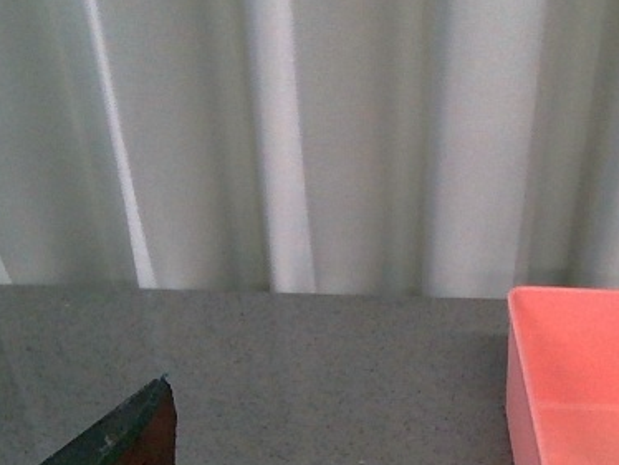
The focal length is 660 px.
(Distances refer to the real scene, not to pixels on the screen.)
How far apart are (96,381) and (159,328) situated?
0.266 ft

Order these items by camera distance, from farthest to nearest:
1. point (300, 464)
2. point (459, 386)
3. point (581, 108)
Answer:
point (581, 108) > point (459, 386) > point (300, 464)

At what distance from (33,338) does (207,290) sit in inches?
6.38

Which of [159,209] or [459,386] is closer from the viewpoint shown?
[459,386]

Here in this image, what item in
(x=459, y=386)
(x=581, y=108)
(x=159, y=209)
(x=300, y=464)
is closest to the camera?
(x=300, y=464)

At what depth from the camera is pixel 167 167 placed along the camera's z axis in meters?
0.623

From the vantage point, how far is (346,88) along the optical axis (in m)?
0.564

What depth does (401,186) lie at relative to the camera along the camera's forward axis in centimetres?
62.9

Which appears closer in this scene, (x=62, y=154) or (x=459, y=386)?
(x=459, y=386)

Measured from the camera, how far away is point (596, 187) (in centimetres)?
60.3

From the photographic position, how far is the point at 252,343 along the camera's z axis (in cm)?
59.4

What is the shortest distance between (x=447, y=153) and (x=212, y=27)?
0.231 m

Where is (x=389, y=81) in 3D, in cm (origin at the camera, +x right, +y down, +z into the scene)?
(7.1, -13.1, 57.4)

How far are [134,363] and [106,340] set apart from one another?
4.8 cm

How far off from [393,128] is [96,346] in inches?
12.91

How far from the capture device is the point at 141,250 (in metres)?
0.663

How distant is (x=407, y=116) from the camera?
0.593 metres

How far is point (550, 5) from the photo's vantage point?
50.8 centimetres

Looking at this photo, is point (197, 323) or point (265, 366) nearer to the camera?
point (265, 366)

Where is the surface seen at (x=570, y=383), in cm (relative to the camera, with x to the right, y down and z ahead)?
(20.2, 11.7, 49.0)

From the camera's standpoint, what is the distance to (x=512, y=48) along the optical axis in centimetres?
52.4

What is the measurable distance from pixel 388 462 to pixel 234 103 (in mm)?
346

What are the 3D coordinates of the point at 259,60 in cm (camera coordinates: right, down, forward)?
(-4.1, -14.4, 56.4)
